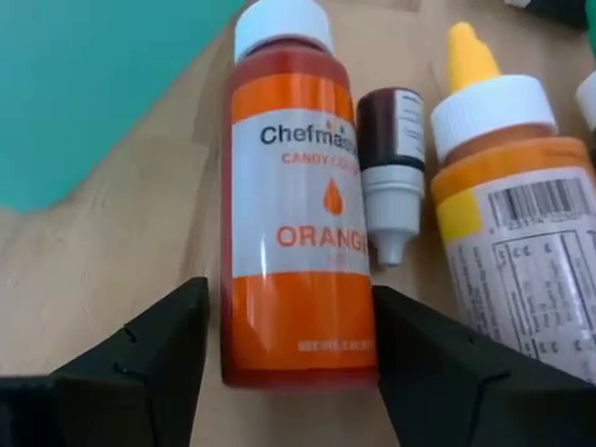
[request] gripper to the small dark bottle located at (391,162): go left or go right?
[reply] Hmm, right.
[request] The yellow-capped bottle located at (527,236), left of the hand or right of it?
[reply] I'd say right.
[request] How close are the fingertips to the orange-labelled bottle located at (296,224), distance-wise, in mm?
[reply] Around 30 millimeters, I'd say.
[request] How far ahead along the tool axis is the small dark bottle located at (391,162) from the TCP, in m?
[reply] 0.011 meters more.
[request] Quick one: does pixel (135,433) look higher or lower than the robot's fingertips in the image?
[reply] In the image, pixel (135,433) appears lower than the robot's fingertips.
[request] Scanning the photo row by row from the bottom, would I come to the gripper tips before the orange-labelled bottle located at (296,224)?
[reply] Yes.
